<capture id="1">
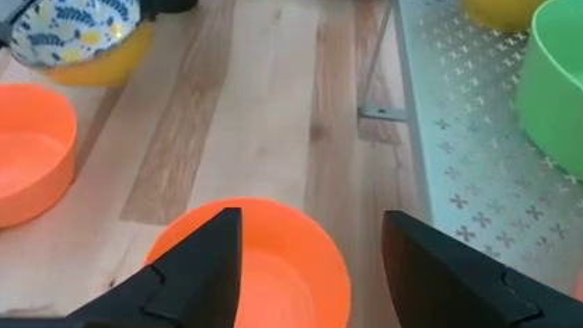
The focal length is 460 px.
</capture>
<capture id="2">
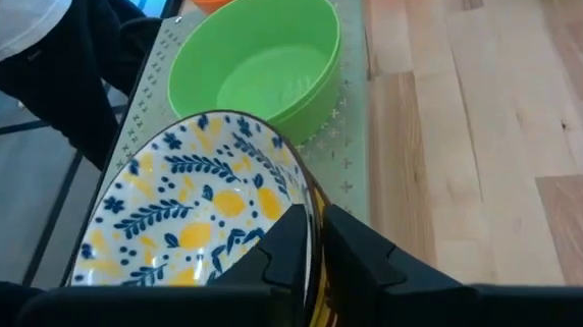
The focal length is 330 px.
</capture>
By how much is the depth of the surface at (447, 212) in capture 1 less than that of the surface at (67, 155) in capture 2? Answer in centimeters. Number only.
162.1
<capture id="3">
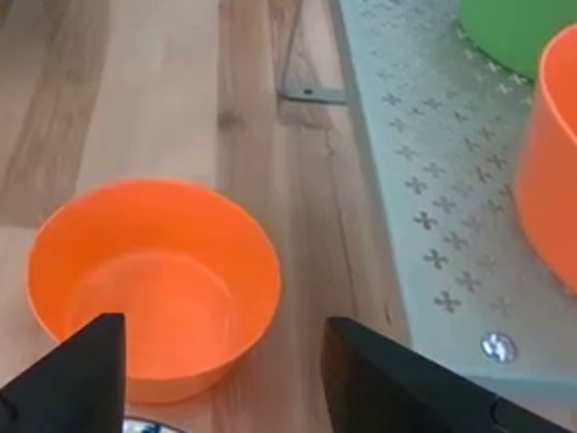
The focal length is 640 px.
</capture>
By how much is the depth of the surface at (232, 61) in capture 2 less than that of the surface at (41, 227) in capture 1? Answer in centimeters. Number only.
4.9
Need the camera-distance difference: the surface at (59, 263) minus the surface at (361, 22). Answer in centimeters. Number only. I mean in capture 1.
-25.1
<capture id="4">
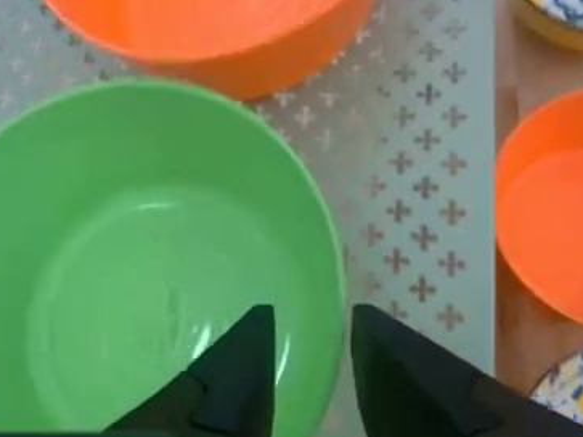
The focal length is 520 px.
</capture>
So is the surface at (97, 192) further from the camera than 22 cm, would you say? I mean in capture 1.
yes
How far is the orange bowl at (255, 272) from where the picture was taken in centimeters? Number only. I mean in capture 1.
30.6
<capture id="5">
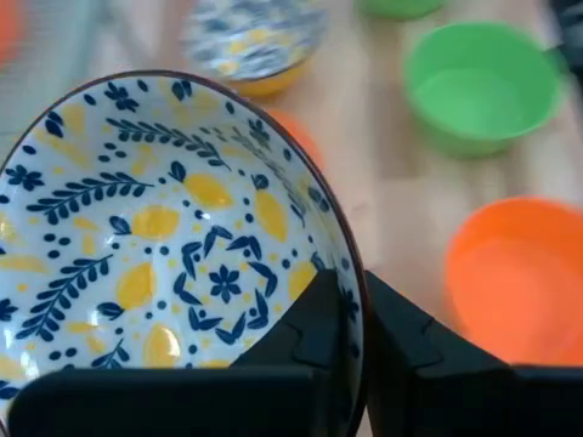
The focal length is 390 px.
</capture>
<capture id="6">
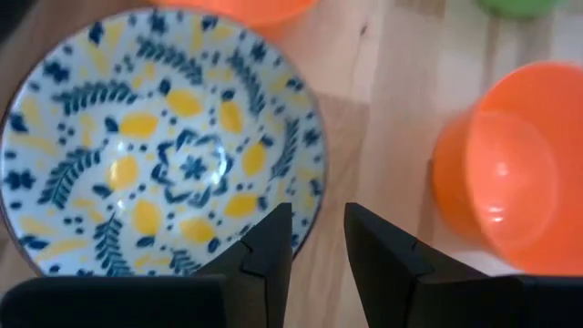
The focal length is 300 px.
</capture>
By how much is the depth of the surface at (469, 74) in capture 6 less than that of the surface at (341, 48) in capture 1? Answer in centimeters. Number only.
30.5
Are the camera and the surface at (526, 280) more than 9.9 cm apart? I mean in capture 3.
yes
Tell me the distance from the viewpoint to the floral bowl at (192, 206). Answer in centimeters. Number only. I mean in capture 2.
16.1
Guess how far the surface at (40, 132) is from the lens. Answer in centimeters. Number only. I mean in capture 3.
41.4
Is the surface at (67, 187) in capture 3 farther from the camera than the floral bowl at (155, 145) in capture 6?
yes
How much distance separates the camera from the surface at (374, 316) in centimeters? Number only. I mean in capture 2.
6.2
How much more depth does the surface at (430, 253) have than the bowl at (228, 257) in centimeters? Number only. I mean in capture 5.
15.7
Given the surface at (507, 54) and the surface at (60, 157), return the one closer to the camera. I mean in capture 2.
surface at (507, 54)
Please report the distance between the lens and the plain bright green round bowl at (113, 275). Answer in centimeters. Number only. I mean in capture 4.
16.7
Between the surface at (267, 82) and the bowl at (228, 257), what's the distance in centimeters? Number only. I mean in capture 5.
23.6
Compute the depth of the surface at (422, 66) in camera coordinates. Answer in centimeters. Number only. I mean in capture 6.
19.8
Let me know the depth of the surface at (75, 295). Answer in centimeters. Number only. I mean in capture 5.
14.8
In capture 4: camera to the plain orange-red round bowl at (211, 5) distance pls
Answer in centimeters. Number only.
19.0
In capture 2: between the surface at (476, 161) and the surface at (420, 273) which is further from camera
surface at (476, 161)
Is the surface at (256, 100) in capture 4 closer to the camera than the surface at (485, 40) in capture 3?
yes
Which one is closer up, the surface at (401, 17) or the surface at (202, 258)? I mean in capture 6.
surface at (202, 258)
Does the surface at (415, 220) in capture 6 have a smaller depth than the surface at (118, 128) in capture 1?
yes
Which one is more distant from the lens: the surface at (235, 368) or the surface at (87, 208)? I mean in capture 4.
surface at (87, 208)
